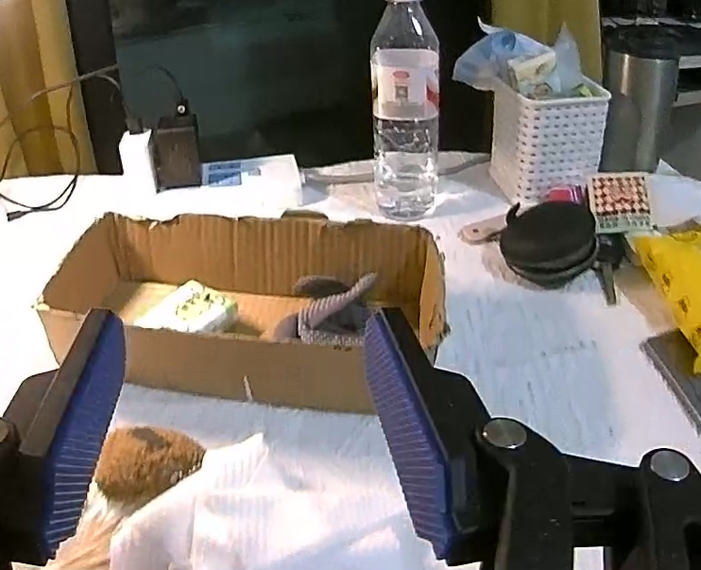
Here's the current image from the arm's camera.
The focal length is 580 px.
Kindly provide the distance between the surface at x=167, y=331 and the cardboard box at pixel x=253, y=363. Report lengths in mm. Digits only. 54
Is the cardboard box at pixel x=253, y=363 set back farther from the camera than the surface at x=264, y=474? yes
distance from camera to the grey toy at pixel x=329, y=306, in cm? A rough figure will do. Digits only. 40
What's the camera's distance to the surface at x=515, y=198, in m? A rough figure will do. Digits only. 0.57
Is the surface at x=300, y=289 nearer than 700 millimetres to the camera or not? yes
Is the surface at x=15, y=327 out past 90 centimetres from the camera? no
